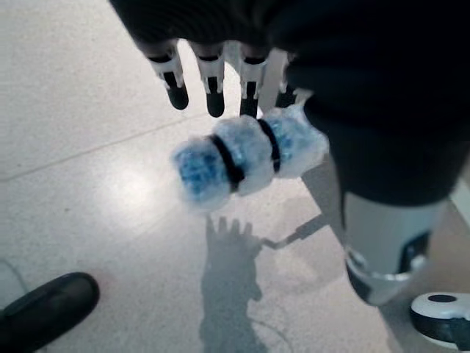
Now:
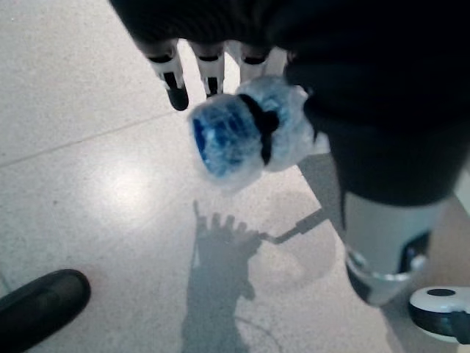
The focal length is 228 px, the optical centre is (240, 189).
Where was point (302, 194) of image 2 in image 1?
[302, 200]
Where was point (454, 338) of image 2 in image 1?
[454, 344]
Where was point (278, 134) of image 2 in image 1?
moved
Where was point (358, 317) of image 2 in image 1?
[358, 321]
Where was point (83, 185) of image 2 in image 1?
[92, 193]
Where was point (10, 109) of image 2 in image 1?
[25, 122]
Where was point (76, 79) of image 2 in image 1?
[85, 92]
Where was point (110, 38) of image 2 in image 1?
[117, 52]
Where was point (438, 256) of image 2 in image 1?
[441, 260]
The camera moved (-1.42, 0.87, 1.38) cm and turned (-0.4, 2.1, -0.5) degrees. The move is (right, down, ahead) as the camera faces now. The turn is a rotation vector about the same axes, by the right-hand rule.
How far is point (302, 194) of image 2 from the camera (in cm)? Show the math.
Match in image 1: (302, 200)
Lens distortion: small
Without the rotation = (302, 200) rotated by (0.4, -2.1, 0.5) degrees = (293, 199)
Shift in x = 293 − 302 = -9 px, too small to triangulate
Estimated depth ≈ 44.5 cm
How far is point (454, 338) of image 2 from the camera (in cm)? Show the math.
Match in image 1: (454, 344)
Lens distortion: small
Without the rotation = (454, 344) rotated by (0.4, -2.1, 0.5) degrees = (437, 338)
Shift in x = 437 − 454 = -17 px
Pixels from centre = 437 − 240 = 197 px
Depth = (focal length × move right − pixels from centre × move ahead) ÷ shift = (228 × (-1.42) − 197 × 1.38) ÷ (-17) = (-323.76 − 271.86) ÷ (-17) = -595.62 ÷ (-17) = 35.0 cm
